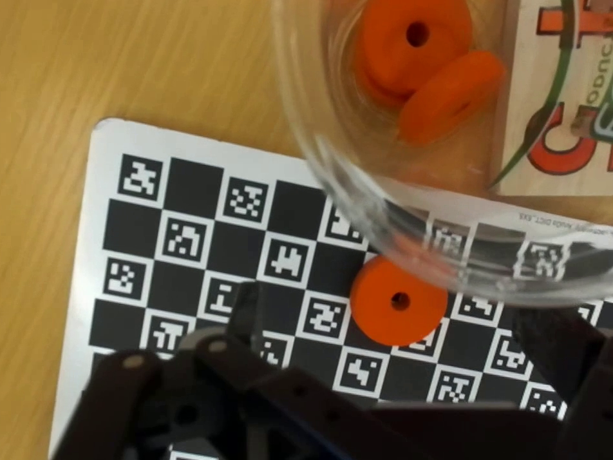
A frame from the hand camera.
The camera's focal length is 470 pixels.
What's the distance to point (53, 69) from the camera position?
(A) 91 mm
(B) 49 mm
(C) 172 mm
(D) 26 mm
(C) 172 mm
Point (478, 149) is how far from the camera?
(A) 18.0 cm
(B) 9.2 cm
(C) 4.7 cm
(A) 18.0 cm
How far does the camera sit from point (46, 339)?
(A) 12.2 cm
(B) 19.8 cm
(B) 19.8 cm
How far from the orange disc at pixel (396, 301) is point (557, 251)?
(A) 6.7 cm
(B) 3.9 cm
(A) 6.7 cm
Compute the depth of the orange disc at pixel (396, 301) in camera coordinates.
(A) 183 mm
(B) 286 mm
(A) 183 mm
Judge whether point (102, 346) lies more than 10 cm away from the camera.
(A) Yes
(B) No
(A) Yes
